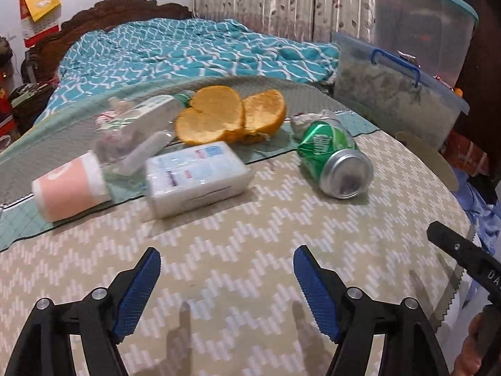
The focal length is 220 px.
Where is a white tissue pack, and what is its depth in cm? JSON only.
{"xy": [195, 176], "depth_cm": 19.6}
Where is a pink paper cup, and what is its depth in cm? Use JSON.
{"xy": [69, 188], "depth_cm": 17.9}
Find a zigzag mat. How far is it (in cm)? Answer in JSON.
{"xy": [234, 242], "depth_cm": 19.0}
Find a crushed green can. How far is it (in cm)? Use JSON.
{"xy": [332, 157], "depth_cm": 20.0}
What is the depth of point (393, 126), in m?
0.476
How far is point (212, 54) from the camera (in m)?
0.771
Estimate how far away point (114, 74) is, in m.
0.746
